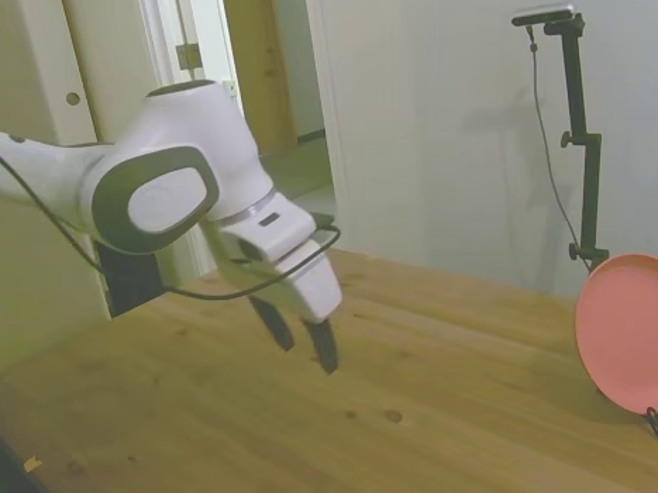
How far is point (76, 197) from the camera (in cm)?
49.9
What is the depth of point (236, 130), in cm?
53.4
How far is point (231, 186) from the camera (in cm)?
53.8
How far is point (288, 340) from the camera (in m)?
0.691
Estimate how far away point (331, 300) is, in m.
0.552
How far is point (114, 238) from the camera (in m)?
0.470
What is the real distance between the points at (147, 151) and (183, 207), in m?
0.058
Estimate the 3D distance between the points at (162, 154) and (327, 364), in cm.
30.0
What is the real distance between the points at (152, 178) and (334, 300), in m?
0.212
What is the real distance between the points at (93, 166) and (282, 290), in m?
0.217
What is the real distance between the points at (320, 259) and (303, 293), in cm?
3.7
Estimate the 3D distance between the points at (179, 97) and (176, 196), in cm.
9.2
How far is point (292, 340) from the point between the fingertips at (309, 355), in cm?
4.1
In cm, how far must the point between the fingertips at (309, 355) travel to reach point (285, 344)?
4.1
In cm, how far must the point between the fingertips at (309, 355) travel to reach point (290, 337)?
4.1
